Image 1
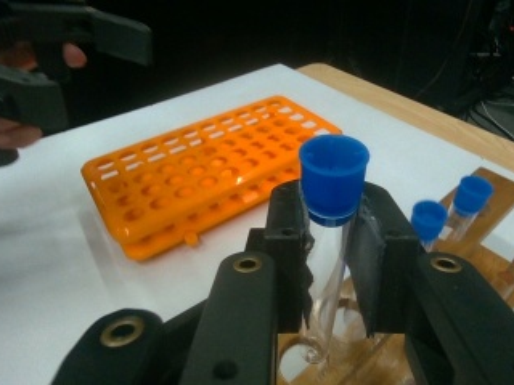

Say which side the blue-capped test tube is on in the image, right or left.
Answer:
right
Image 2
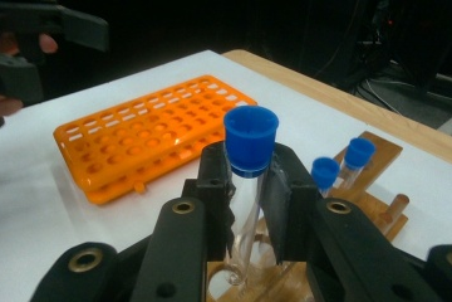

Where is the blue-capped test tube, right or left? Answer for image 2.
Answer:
right
